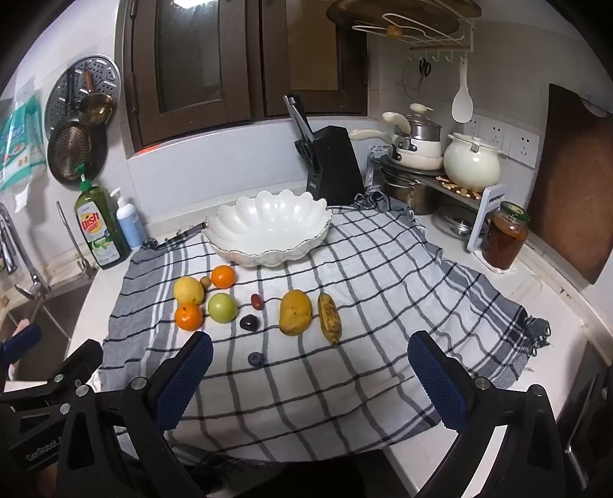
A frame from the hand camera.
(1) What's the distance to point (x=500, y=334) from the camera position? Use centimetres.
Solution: Approx. 29.8 cm.
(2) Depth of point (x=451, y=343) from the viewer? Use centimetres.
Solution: Approx. 30.2 cm.
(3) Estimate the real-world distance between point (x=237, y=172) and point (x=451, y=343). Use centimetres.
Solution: Approx. 64.9 cm.
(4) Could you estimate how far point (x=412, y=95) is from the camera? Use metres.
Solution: Approx. 0.561 m.
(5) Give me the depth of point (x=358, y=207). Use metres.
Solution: Approx. 0.654 m.
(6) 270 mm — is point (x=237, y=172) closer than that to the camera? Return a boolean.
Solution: False
